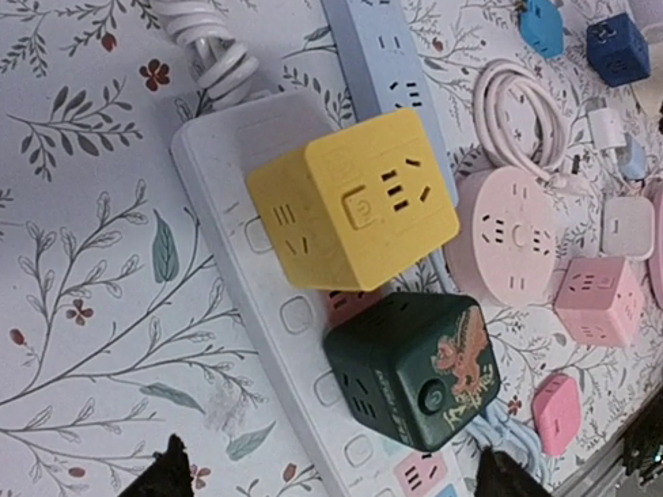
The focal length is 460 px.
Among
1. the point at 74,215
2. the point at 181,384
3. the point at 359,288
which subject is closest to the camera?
the point at 359,288

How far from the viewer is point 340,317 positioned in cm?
23.0

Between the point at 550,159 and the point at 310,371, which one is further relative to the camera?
the point at 550,159

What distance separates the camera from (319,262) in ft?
0.60

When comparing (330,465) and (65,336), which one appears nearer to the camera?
(65,336)

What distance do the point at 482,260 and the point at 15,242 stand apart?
265 millimetres

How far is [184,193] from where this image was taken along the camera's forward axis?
0.730ft

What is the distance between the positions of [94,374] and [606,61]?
563 millimetres

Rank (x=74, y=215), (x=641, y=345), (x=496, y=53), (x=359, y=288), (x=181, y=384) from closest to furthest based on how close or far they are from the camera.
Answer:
(x=359, y=288) < (x=74, y=215) < (x=181, y=384) < (x=496, y=53) < (x=641, y=345)

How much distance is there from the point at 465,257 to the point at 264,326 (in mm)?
146

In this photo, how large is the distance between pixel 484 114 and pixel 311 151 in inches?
8.94

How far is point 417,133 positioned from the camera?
185 millimetres

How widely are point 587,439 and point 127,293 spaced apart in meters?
0.46

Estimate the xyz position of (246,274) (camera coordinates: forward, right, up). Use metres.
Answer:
(0.206, -0.038, -0.012)

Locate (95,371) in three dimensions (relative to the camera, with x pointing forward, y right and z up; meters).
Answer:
(0.195, -0.111, -0.058)

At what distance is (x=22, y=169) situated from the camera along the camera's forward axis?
0.594ft

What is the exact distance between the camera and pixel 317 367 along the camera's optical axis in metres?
0.22

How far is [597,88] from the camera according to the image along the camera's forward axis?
0.46 m

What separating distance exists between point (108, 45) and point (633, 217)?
0.47 metres

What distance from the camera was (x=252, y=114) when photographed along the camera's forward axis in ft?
0.69

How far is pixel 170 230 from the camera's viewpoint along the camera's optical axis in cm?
21.8

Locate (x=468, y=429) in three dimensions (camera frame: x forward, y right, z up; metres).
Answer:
(0.297, 0.095, -0.126)

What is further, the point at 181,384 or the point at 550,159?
the point at 550,159
